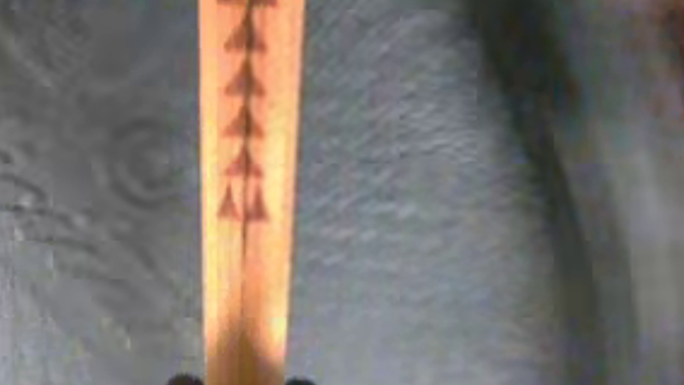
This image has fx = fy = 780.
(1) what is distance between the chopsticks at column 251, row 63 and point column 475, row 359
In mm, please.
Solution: 86 millimeters
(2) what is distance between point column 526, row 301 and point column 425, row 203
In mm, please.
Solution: 25 millimeters
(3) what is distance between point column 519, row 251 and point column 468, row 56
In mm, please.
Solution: 33 millimeters
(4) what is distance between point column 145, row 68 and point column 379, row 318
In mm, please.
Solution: 55 millimeters
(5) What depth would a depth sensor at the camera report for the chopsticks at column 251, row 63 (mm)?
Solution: 62 millimeters
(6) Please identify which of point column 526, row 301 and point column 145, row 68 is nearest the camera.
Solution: Point column 145, row 68
